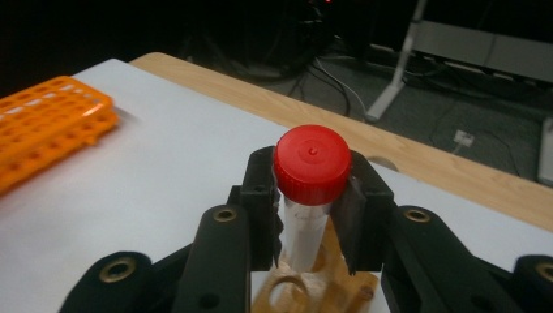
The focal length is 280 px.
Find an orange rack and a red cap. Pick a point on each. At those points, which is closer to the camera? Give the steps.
Orange rack: pixel (58, 114), depth ≈ 35.7 cm
Red cap: pixel (312, 166), depth ≈ 8.0 cm
Depths: 8.0 < 35.7
Closer: red cap
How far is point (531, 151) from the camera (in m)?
1.295
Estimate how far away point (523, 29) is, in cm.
141.4
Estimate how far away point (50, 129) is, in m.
0.335
